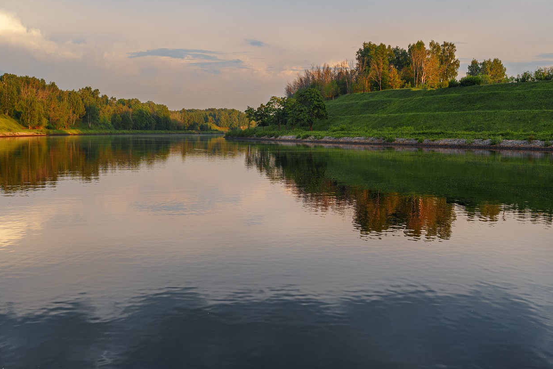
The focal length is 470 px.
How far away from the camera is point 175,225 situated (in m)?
21.1

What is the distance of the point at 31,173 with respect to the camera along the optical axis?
136 ft

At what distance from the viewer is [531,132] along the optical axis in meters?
80.3

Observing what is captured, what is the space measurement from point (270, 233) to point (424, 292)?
814cm

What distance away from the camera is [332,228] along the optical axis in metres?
20.8

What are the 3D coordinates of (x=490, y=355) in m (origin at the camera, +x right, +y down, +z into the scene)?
(4.20, 3.37, 9.49)

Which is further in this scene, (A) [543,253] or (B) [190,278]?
(A) [543,253]

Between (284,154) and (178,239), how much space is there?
54.5 m

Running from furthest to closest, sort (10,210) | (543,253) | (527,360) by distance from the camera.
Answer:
(10,210) > (543,253) > (527,360)

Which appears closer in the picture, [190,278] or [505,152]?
[190,278]

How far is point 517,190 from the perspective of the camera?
3184 centimetres

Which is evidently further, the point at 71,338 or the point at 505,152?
the point at 505,152

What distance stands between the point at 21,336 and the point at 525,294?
12.4 metres

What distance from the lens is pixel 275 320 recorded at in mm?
10895

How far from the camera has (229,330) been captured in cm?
1027

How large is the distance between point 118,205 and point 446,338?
66.6ft

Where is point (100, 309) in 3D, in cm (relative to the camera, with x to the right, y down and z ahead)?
(-430, 303, 1137)

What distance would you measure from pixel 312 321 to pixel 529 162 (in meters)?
49.7

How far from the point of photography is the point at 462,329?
10.6 m

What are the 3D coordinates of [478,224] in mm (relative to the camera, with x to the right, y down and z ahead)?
(9073, 1805, 21585)

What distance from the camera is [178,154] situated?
2998 inches

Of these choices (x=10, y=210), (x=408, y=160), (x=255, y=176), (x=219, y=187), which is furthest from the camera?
(x=408, y=160)

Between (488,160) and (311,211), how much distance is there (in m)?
40.1
